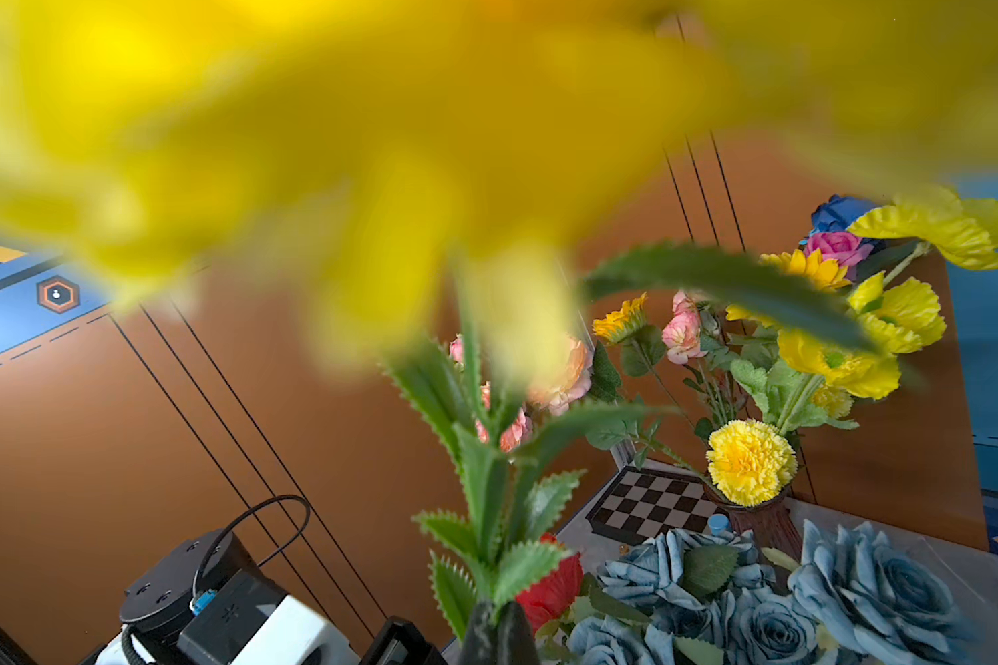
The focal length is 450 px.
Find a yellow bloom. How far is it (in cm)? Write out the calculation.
Location: (749, 456)
Endpoints: (719, 489), (777, 431)
Size in the image = √((777 - 719)² + (489 - 431)²) = 82 px
Actual size ≈ 7.1 cm
Distance = focal length · actual size / size in the image = 450 · 7.1 / 82 = 39.0 cm
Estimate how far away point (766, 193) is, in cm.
58.4
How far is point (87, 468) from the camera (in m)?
0.621
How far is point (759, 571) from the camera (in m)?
0.319
